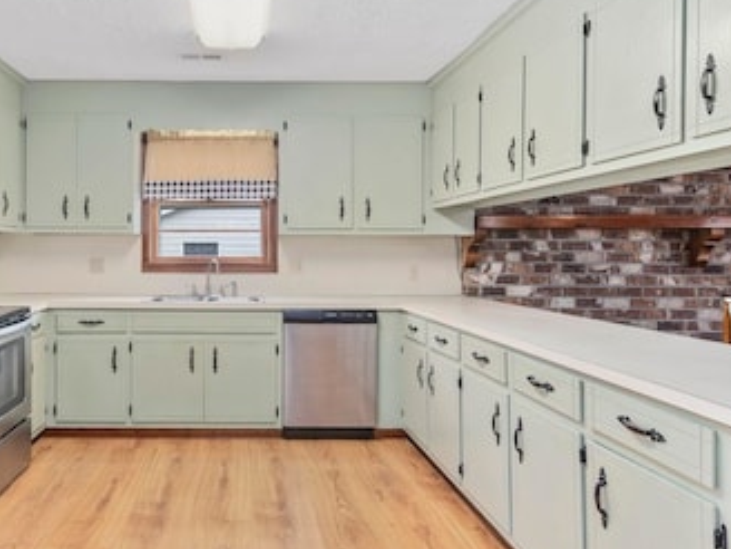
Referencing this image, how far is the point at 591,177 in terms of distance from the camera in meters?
3.04

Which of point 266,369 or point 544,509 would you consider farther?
point 266,369

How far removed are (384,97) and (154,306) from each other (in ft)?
6.86

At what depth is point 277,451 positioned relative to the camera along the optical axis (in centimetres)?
435

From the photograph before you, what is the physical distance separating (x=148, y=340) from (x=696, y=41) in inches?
131

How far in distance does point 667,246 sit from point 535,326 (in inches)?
55.7

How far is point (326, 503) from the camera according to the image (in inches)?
137

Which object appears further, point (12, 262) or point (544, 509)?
point (12, 262)

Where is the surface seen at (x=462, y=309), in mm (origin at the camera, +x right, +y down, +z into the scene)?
(519, 193, 4298)

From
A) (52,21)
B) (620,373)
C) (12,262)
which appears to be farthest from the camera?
(12,262)

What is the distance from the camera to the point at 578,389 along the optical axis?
2.40 meters

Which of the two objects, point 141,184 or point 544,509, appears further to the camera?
point 141,184

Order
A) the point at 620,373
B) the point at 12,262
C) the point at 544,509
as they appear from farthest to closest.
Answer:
1. the point at 12,262
2. the point at 544,509
3. the point at 620,373

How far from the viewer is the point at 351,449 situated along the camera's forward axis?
448 cm

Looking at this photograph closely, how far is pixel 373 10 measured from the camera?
3505 mm

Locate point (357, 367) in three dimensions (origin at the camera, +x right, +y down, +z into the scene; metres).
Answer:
(-0.07, 0.58, 4.68)

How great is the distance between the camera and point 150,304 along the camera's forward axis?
4.44 meters

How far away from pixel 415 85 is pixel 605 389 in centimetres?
326

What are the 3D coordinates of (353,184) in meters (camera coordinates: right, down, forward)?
(-0.10, -0.61, 5.00)

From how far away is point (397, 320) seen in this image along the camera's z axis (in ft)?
15.4

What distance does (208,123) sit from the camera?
4855 millimetres

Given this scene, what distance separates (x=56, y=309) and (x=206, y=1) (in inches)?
91.0

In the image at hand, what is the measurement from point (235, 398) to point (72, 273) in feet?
5.08
